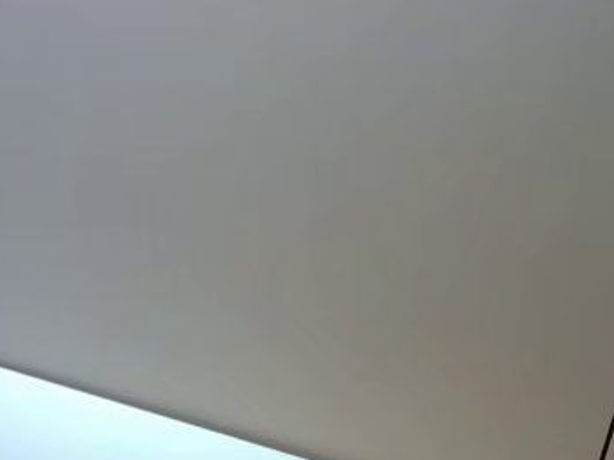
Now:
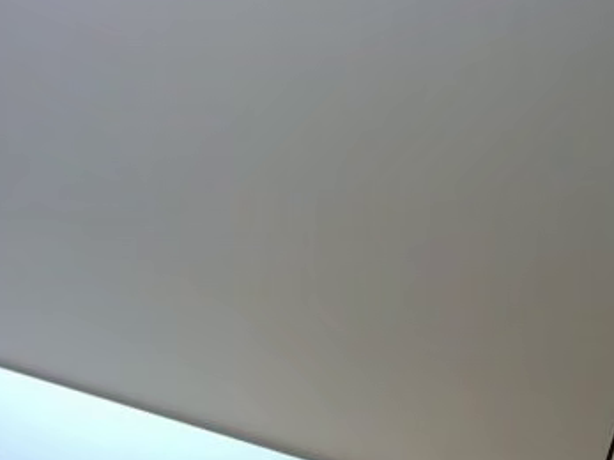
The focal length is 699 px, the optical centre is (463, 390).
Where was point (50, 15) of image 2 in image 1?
[39, 7]
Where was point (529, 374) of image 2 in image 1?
[524, 370]
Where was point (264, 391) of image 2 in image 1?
[258, 388]
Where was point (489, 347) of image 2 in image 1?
[483, 343]
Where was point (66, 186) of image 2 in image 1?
[57, 181]
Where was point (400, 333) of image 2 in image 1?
[395, 329]
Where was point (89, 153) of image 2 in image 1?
[80, 147]
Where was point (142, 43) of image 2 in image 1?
[133, 36]
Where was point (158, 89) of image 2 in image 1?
[149, 83]
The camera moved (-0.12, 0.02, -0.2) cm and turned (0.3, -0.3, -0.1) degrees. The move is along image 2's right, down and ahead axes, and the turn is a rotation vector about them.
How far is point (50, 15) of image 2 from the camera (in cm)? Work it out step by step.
Match in image 1: (39, 7)
Lens distortion: small
Without the rotation = (39, 7) rotated by (-0.3, 0.3, 0.1) degrees = (46, 12)
Parallax in x = 46 - 50 = -4 px, too small to triangulate
Depth by eye ~ 49.9 cm
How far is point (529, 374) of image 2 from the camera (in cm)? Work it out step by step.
Match in image 1: (524, 370)
Lens distortion: small
Without the rotation = (524, 370) rotated by (-0.3, 0.3, 0.1) degrees = (528, 374)
Parallax in x = 528 - 529 = -1 px, too small to triangulate
Depth by eye ~ 54.7 cm
